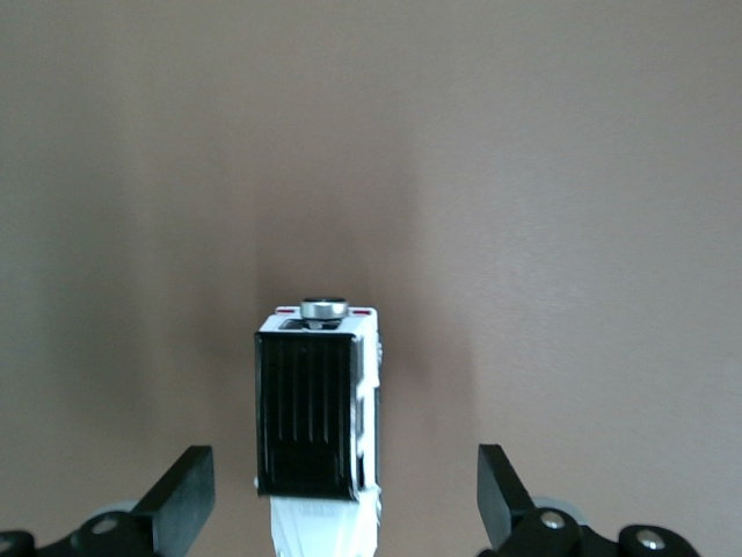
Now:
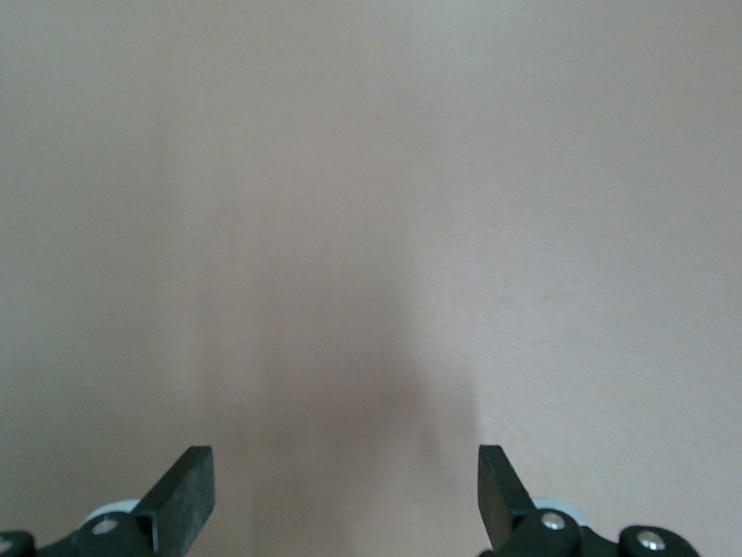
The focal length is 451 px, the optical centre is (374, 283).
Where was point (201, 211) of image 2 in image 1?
[216, 48]
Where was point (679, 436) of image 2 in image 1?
[697, 269]
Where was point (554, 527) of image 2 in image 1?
on the gripper
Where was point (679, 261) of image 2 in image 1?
[722, 91]
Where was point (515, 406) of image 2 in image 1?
[538, 242]
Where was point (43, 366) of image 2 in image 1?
[71, 213]
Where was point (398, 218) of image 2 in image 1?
[424, 51]
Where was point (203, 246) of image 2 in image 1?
[221, 86]
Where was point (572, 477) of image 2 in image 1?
[588, 308]
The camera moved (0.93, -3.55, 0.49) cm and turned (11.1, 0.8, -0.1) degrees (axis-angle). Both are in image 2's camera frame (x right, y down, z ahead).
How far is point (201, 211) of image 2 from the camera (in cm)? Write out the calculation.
Match in image 1: (216, 48)
Lens distortion: small
Without the rotation = (216, 48) rotated by (-11.1, -0.8, 0.1) degrees = (221, 149)
Parallax in y = 149 − 211 = -62 px
Pixels from centre = 149 − 283 = -134 px
Depth = (focal length × move down − pixels from centre × move ahead) ÷ parallax = (451 × (-3.55) − (-134) × 0.49) ÷ (-62) = (-1601.05 − (-65.66)) ÷ (-62) = -1535.39 ÷ (-62) = 24.8 cm
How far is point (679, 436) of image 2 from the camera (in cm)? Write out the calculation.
Match in image 1: (697, 269)
Lens distortion: small
Without the rotation = (697, 269) rotated by (-11.1, -0.8, 0.1) degrees = (692, 357)
Parallax in y = 357 − 436 = -79 px
Pixels from centre = 357 − 283 = 74 px
Depth = (focal length × move down − pixels from centre × move ahead) ÷ parallax = (451 × (-3.55) − 74 × 0.49) ÷ (-79) = (-1601.05 − 36.26) ÷ (-79) = -1637.31 ÷ (-79) = 20.7 cm
